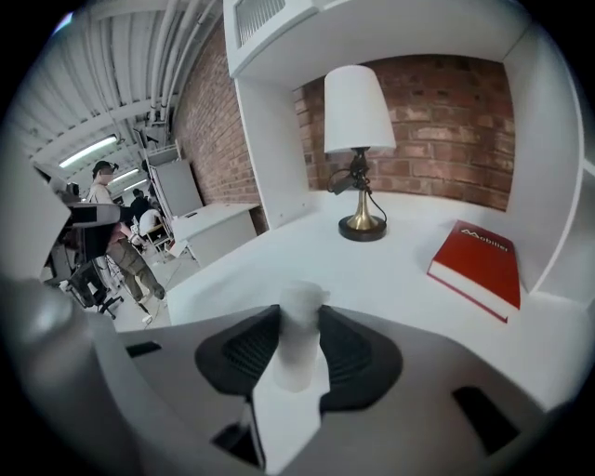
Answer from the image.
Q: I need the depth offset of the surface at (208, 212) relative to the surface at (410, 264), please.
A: Roughly 948 mm.
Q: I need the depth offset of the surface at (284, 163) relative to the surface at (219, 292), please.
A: Roughly 205 mm.
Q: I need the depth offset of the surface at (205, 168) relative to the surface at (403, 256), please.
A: Roughly 1159 mm.
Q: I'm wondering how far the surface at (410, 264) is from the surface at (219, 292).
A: Roughly 380 mm.
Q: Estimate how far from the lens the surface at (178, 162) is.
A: Roughly 1514 mm.
